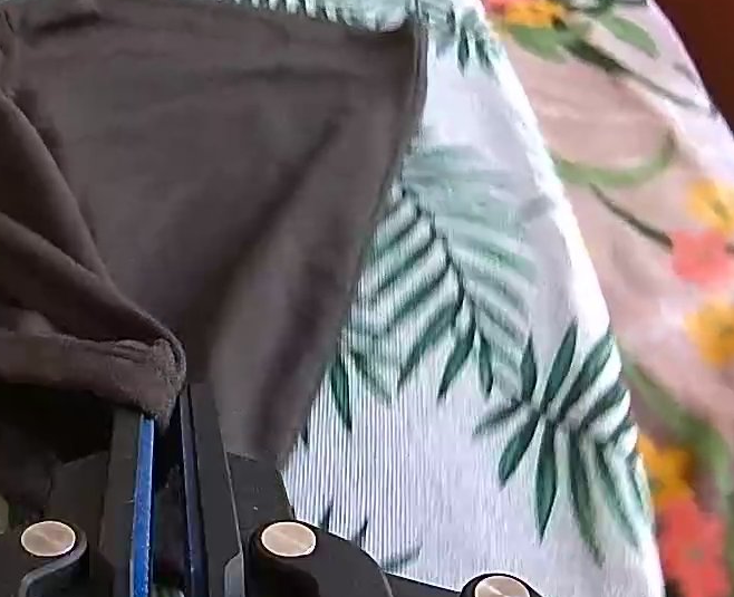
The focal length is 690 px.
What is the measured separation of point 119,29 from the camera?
0.327 meters

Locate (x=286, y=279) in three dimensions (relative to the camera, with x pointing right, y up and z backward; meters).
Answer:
(-0.026, 0.006, -0.225)

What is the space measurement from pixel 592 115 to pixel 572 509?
0.627 m

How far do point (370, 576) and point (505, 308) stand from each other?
16.8cm

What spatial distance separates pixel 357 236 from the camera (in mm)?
243

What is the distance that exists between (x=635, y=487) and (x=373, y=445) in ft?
0.271

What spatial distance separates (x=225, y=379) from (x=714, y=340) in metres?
0.485

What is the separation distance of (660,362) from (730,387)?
0.222 feet

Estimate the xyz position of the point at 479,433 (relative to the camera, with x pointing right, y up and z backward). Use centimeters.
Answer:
(3.5, -4.0, -20.7)

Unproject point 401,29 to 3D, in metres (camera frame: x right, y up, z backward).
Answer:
(0.022, 0.134, -0.338)

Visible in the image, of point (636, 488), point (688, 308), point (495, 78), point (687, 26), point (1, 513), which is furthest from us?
point (687, 26)

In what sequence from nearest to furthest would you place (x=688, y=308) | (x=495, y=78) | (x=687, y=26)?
(x=495, y=78)
(x=688, y=308)
(x=687, y=26)

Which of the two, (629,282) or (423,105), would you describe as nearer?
(423,105)

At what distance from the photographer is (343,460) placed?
0.653 feet

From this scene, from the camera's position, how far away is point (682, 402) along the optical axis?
1.647 feet

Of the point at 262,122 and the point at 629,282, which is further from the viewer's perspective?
the point at 629,282

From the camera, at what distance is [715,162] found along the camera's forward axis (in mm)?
693

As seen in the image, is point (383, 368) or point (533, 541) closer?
point (533, 541)

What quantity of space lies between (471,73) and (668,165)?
0.450 meters

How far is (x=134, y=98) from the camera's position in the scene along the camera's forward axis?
0.287 m

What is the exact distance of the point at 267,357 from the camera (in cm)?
20.7

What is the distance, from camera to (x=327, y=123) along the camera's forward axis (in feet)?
0.921

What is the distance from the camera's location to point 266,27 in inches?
13.11
